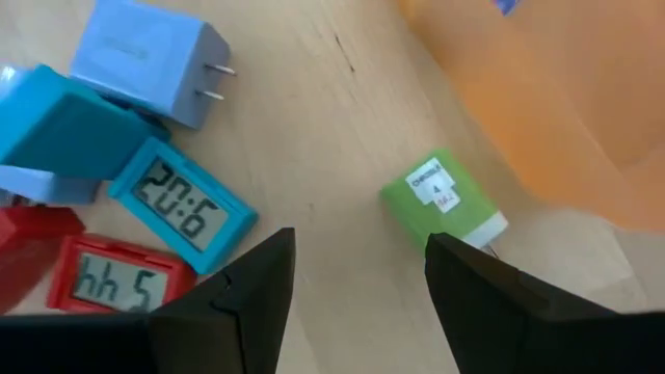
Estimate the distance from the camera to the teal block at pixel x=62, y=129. 4.7 in
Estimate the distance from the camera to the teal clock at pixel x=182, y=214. 5.9 in
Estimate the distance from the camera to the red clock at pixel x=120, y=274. 5.9 in
